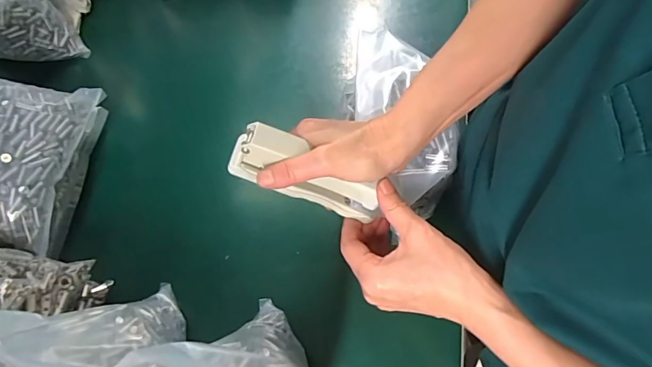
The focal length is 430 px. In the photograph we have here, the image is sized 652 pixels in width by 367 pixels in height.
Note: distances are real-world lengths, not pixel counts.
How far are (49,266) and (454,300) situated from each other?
33.3cm

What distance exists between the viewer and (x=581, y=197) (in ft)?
0.61

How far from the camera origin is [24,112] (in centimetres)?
41.2

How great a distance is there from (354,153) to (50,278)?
0.28 metres

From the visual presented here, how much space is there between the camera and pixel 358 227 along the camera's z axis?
338 millimetres

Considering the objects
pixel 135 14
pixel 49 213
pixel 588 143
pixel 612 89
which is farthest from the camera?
pixel 135 14

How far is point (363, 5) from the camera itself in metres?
0.56

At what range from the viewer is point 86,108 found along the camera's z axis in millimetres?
460

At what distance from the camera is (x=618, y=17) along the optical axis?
0.545 feet

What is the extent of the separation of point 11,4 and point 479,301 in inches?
22.29

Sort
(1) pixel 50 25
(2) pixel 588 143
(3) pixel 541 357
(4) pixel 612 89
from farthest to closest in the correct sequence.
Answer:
(1) pixel 50 25, (3) pixel 541 357, (2) pixel 588 143, (4) pixel 612 89

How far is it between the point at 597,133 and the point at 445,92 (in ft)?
0.43

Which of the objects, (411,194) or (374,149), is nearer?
(374,149)

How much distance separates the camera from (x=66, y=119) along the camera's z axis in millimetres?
434

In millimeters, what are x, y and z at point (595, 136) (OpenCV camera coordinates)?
(109, -19, 172)

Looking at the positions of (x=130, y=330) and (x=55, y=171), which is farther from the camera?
(x=55, y=171)

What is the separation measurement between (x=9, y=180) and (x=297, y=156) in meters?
0.29

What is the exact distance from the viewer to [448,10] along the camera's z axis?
54.1 centimetres

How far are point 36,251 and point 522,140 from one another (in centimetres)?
42.6

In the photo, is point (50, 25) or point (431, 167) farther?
point (50, 25)

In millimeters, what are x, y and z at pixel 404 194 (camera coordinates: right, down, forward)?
(67, 9, 363)

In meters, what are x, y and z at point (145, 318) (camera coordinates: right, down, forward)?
(-0.155, 0.116, 0.367)

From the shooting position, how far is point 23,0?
489 mm
